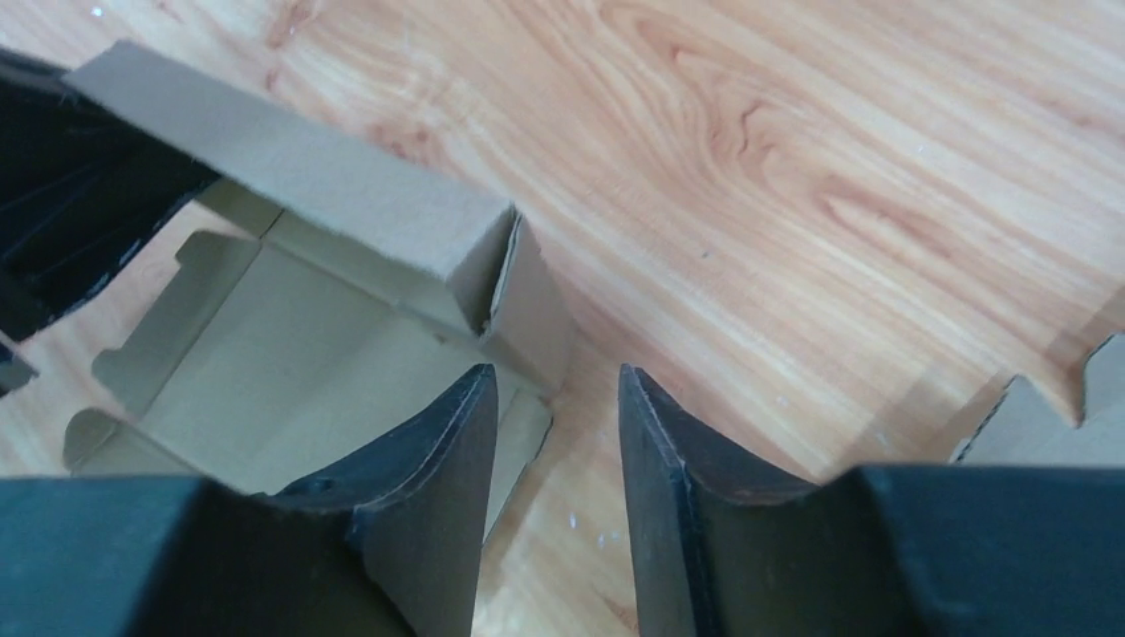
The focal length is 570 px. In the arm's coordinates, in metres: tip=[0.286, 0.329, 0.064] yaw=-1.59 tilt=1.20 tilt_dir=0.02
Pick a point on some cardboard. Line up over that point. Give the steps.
Cardboard: at (1024, 434)
Where the gripper would land: (553, 413)
Offset right in the image ≈ 0.149 m
Offset up in the image ≈ -0.009 m
Image right, in the arm's axes = (cos(yaw), sin(yaw)) = (cos(-1.59), sin(-1.59)) = (-0.019, -1.000)
Image up, in the arm's axes = (-sin(yaw), cos(yaw)) = (1.000, -0.019)
Move = offset right × image right + offset up × image up = 0.149 × (-0.019, -1.000) + (-0.009) × (1.000, -0.019) = (-0.012, -0.149) m
Target = tip + move = (0.286, 0.329) + (-0.012, -0.149) = (0.274, 0.180) m
Distance to move = √((-0.012)² + (-0.149)²) = 0.149 m
Already lined up (within 0.02 m)? 0.149 ≥ 0.02, so no
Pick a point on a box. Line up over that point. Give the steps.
Box: at (317, 321)
Where the gripper would land: (553, 413)
Offset right in the image ≈ -0.089 m
Offset up in the image ≈ 0.035 m
Image right, in the arm's axes = (cos(yaw), sin(yaw)) = (cos(-1.59), sin(-1.59)) = (-0.019, -1.000)
Image up, in the arm's axes = (-sin(yaw), cos(yaw)) = (1.000, -0.019)
Move = offset right × image right + offset up × image up = -0.089 × (-0.019, -1.000) + 0.035 × (1.000, -0.019) = (0.037, 0.088) m
Target = tip + move = (0.286, 0.329) + (0.037, 0.088) = (0.323, 0.417) m
Distance to move = √(0.037² + 0.088²) = 0.095 m
Already lined up (within 0.02 m)? 0.095 ≥ 0.02, so no
